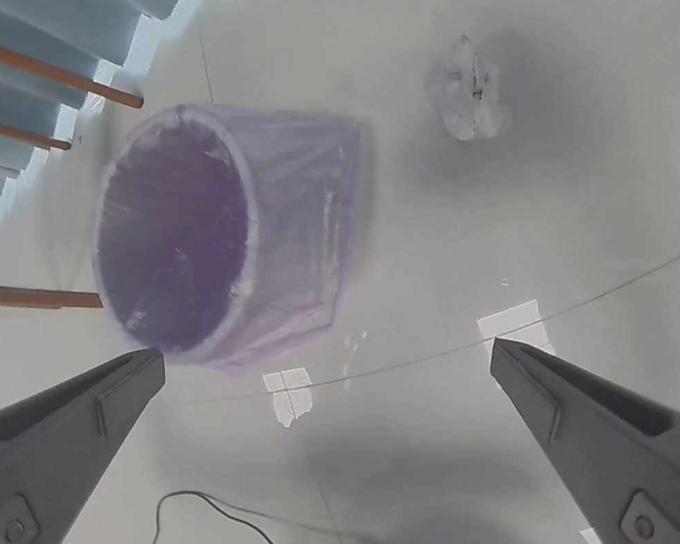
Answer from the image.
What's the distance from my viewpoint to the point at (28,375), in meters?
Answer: Estimated at 0.923 m.
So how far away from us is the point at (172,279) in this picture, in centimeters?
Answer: Estimated at 35.3 cm.
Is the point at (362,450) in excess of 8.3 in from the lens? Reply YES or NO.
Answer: YES.
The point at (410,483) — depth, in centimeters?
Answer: 46.1 cm or so.
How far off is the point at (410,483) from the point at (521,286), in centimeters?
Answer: Looks like 29.6 cm.
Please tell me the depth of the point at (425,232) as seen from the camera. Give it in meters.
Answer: That's 0.438 m.
